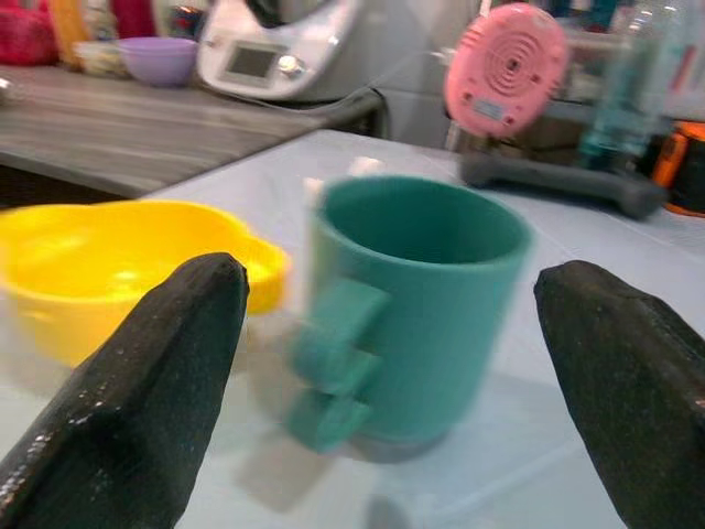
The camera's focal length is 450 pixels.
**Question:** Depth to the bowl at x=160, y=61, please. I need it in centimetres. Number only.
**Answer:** 83.8

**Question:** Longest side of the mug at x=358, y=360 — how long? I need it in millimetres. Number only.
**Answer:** 113

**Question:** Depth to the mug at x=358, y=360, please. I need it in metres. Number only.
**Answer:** 0.146

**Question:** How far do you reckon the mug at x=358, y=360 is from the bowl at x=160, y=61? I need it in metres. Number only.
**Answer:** 0.881

